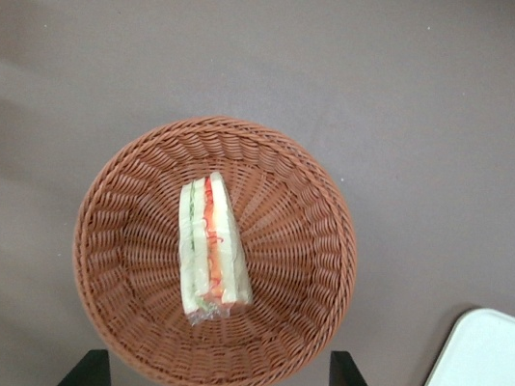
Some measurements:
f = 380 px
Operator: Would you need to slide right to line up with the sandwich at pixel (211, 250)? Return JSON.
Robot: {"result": false}
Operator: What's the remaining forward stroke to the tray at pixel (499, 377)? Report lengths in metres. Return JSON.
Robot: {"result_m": 0.262}
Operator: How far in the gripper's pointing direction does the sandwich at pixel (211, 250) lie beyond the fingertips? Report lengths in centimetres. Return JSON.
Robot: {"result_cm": 17.3}
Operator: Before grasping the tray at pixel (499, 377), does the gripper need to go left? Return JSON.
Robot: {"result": false}
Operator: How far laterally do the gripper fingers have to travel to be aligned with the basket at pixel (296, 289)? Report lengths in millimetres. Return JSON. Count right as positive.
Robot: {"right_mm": 66}
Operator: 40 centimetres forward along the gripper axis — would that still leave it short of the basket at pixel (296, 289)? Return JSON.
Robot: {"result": false}
